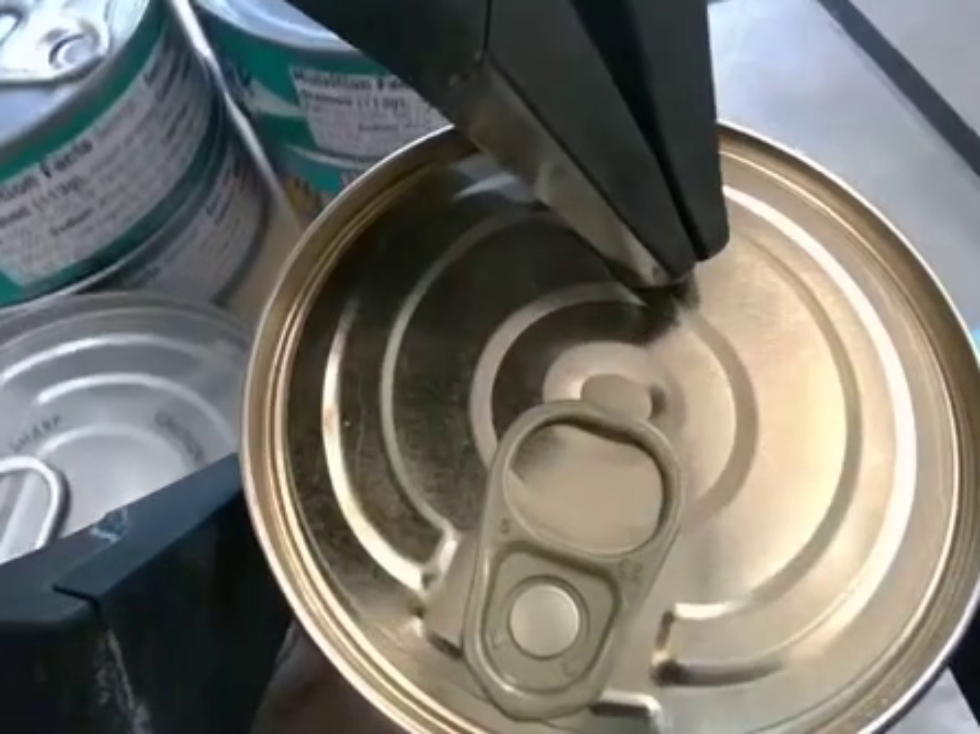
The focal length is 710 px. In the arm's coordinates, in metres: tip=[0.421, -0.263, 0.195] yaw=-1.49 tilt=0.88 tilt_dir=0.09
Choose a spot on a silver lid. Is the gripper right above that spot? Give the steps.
Silver lid: at (9, 18)
Spot straight below the gripper: (617, 461)
Error right in the picture ≈ -0.104 m
Error up in the picture ≈ 0.071 m
Picture right, in the arm's axes = (cos(yaw), sin(yaw)) = (cos(-1.49), sin(-1.49)) = (0.081, -0.997)
Picture up, in the arm's axes = (-sin(yaw), cos(yaw)) = (0.997, 0.081)
Move = error right × picture right + error up × picture up = -0.104 × (0.081, -0.997) + 0.071 × (0.997, 0.081) = (0.062, 0.109) m
Goal = tip + move = (0.421, -0.263) + (0.062, 0.109) = (0.483, -0.154) m
Distance to move = √(0.062² + 0.109²) = 0.125 m
Lined up (within 0.02 m)? 0.125 ≥ 0.02, so no
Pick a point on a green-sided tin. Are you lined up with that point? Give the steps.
Green-sided tin: at (34, 128)
Spot straight below the gripper: (617, 461)
Error right in the picture ≈ -0.092 m
Error up in the picture ≈ 0.046 m
Picture right, in the arm's axes = (cos(yaw), sin(yaw)) = (cos(-1.49), sin(-1.49)) = (0.081, -0.997)
Picture up, in the arm's axes = (-sin(yaw), cos(yaw)) = (0.997, 0.081)
Move = error right × picture right + error up × picture up = -0.092 × (0.081, -0.997) + 0.046 × (0.997, 0.081) = (0.038, 0.095) m
Goal = tip + move = (0.421, -0.263) + (0.038, 0.095) = (0.459, -0.168) m
Distance to move = √(0.038² + 0.095²) = 0.102 m
Lined up (within 0.02 m)? 0.102 ≥ 0.02, so no
